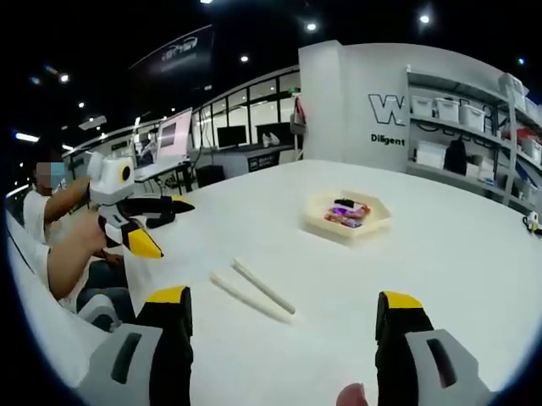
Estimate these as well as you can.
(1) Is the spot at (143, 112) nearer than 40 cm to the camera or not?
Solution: Nope.
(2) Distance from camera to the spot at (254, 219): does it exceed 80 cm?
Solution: Nope.
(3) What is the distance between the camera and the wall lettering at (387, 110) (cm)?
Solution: Approx. 204.3 cm.
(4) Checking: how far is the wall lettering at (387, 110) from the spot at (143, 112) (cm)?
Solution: Approx. 290.3 cm.
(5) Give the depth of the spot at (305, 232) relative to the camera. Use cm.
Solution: Approx. 36.9 cm.
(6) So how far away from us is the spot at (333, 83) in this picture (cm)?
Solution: Approx. 218.3 cm.
